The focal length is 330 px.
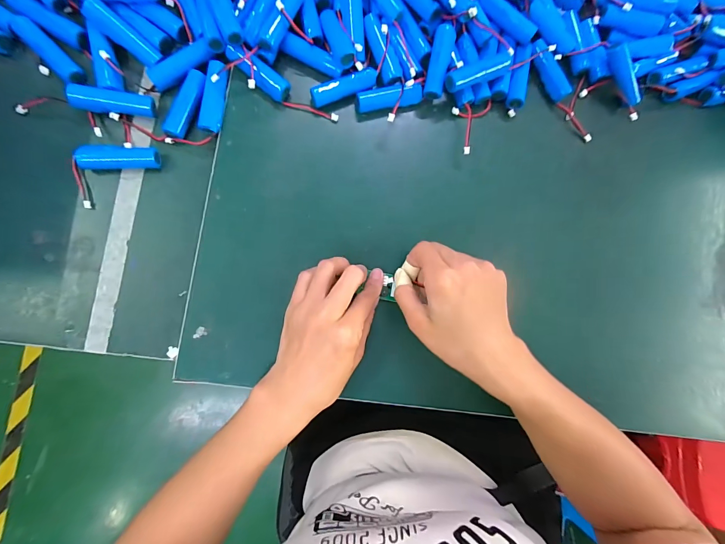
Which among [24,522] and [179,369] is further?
[24,522]

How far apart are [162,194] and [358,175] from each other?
19.6 centimetres

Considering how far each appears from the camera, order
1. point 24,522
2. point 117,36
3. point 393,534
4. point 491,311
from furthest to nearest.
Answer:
point 24,522, point 117,36, point 491,311, point 393,534

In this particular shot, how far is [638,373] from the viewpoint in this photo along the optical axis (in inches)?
17.33

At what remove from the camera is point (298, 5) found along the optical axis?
322 mm

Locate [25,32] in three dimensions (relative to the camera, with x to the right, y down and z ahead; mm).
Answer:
(-312, -222, 304)

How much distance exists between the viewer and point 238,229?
1.059 feet

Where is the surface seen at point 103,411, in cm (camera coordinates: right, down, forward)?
(-78.1, 42.2, 100.0)

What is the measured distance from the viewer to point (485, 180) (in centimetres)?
36.1

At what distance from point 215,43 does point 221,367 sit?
305 millimetres

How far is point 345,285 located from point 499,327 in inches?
5.29

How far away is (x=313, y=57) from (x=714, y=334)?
0.546 m

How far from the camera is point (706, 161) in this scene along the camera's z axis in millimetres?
408

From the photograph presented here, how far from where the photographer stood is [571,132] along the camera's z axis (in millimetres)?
369

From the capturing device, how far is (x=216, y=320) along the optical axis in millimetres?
316

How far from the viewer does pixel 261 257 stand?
1.066ft

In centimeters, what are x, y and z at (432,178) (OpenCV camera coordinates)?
(7.6, -10.1, 35.3)

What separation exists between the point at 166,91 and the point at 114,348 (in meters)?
0.260

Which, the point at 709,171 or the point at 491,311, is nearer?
the point at 491,311

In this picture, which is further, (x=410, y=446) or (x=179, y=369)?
(x=410, y=446)

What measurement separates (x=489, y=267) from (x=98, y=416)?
1231 mm

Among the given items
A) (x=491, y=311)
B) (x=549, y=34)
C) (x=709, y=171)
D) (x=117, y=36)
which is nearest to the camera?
(x=491, y=311)

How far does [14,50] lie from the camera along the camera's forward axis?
1.015 ft
